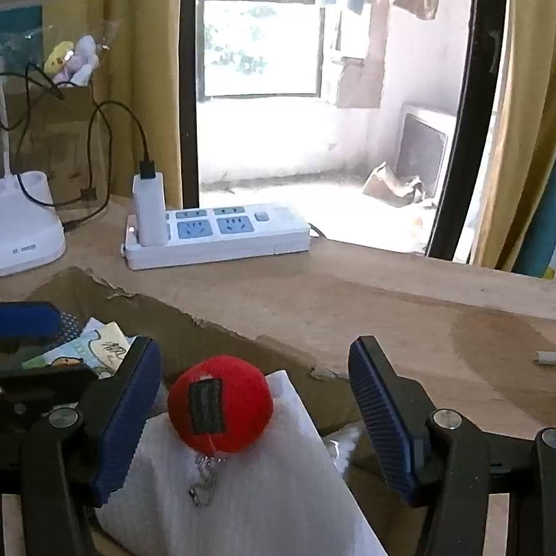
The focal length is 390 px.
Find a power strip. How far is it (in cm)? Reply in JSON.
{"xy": [254, 230], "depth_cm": 39.0}
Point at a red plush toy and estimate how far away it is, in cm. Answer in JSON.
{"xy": [219, 404], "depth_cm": 15.6}
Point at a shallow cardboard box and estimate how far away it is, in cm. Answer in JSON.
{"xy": [184, 338], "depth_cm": 22.3}
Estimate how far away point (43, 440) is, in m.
0.07
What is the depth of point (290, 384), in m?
0.18
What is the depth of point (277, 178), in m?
2.42
